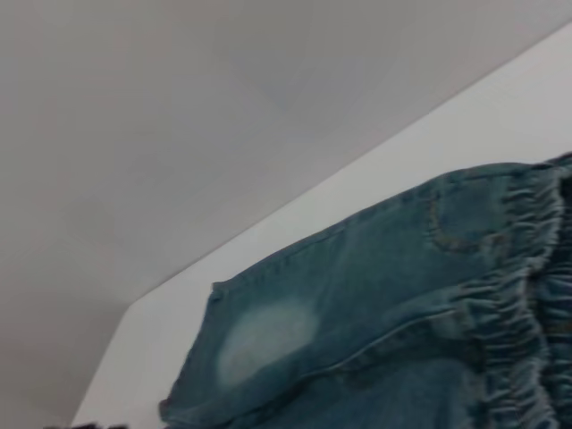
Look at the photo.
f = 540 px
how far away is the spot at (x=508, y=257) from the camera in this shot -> Roughly 33.9 centimeters.
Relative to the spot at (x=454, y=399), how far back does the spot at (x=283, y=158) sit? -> Roughly 33.8 centimeters.
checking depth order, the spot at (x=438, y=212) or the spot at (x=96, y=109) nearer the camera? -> The spot at (x=438, y=212).
